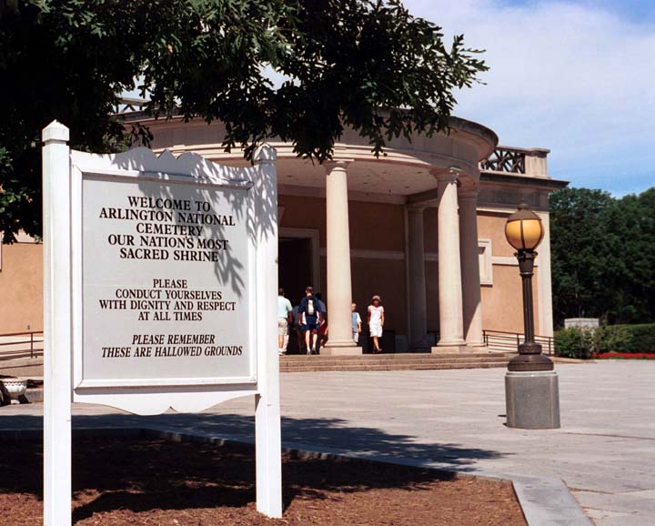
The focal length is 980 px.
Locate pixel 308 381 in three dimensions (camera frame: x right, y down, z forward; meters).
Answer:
(-0.42, 2.65, 21.91)

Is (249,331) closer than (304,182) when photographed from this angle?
Yes

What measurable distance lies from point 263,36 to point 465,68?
1703 mm

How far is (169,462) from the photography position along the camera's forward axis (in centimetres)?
879

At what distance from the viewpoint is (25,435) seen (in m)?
10.8

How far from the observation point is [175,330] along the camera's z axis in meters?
6.13

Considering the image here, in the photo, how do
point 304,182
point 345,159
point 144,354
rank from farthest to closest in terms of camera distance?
point 304,182, point 345,159, point 144,354

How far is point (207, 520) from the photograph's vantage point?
6047 millimetres

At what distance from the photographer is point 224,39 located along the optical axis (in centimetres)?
658

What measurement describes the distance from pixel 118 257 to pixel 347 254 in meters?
23.3

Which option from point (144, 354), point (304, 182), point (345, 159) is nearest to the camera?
point (144, 354)

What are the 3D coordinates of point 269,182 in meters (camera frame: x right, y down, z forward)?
(-0.39, -0.54, 6.62)

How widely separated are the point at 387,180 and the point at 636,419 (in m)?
22.5

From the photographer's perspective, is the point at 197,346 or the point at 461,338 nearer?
the point at 197,346

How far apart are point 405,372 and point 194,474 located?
18782 millimetres

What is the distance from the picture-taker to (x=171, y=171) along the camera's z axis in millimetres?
6277

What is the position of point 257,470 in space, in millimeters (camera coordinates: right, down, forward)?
(-456, 1361, 6434)

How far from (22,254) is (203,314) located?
86.8 ft

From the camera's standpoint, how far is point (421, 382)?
859 inches

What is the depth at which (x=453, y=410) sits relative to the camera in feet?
47.3

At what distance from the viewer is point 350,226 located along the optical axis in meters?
37.8

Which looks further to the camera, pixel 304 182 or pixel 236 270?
pixel 304 182

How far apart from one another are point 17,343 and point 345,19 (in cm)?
2415
